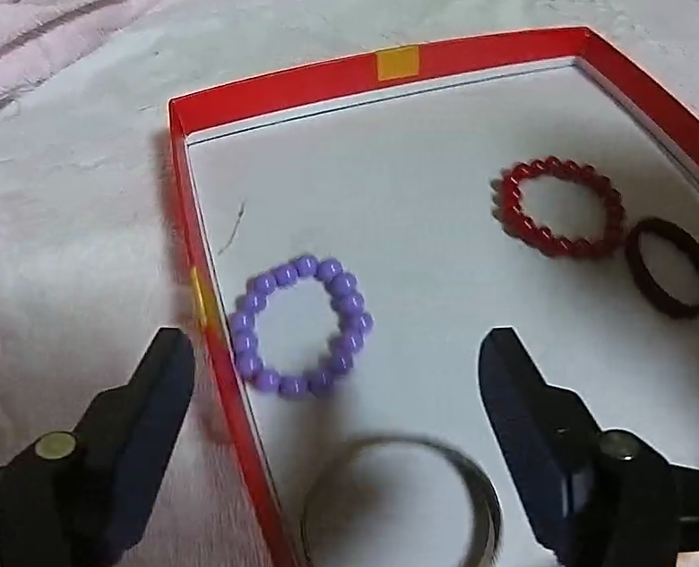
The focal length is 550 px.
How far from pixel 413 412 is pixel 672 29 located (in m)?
0.422

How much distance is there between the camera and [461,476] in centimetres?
17.2

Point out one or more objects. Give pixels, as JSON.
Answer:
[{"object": "purple bead bracelet", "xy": [304, 327]}, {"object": "thin silvery metal bangle", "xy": [399, 528]}, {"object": "red bead bracelet", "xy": [556, 205]}, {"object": "smooth dark maroon bangle", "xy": [668, 268]}]

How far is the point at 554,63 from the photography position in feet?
1.025

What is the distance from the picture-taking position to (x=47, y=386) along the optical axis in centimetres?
19.2

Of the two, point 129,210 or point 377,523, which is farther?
point 129,210

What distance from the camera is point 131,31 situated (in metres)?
0.370

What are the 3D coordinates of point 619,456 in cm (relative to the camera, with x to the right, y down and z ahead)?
(4.2, 2.9, 7.6)

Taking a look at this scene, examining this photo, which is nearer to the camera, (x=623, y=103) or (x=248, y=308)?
(x=248, y=308)

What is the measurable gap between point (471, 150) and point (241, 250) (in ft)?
0.406

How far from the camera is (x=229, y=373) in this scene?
0.184 meters

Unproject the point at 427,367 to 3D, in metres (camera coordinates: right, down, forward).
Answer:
(0.028, 0.031, 0.196)

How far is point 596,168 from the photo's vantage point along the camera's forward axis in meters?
0.259

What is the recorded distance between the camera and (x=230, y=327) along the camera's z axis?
0.201m

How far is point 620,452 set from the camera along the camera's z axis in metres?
0.077

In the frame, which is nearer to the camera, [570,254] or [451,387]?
[451,387]

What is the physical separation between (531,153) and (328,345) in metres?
0.147

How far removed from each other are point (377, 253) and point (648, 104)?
0.635ft
